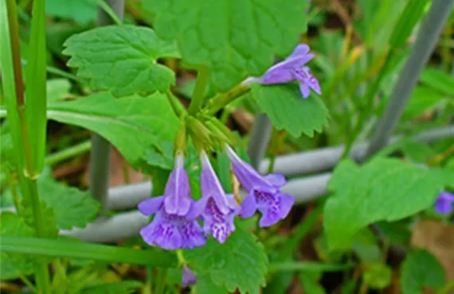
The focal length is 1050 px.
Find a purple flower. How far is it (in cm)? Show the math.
Position in the image: (172, 214)
Opposite edges: (170, 249), (178, 155)
Size in pixels = √((178 − 170)² + (249 − 155)²) = 94 px
True size ≈ 2.5 cm
Distance from the camera = focal length × true size / size in pixels = 1050 × 2.5 / 94 = 27.9 cm
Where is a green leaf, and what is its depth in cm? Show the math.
Position in the image: (121, 119)
Opposite edges: (48, 110), (177, 127)
Size in pixels = √((177 − 48)² + (127 − 110)²) = 130 px
True size ≈ 4.1 cm
Distance from the camera = focal length × true size / size in pixels = 1050 × 4.1 / 130 = 33.1 cm
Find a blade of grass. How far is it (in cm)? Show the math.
Position in the image: (309, 266)
Opposite edges: (269, 266), (353, 266)
Size in pixels = 353 − 269 = 84 px
True size ≈ 3.3 cm
Distance from the camera = focal length × true size / size in pixels = 1050 × 3.3 / 84 = 41.2 cm
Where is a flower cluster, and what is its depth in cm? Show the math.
Position in the image: (210, 205)
Opposite edges: (140, 230), (283, 184)
Size in pixels = √((283 − 140)² + (230 − 184)²) = 150 px
True size ≈ 4.0 cm
Distance from the camera = focal length × true size / size in pixels = 1050 × 4.0 / 150 = 28.0 cm
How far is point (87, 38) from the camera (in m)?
0.279
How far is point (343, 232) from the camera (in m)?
0.368
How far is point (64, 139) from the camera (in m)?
0.457
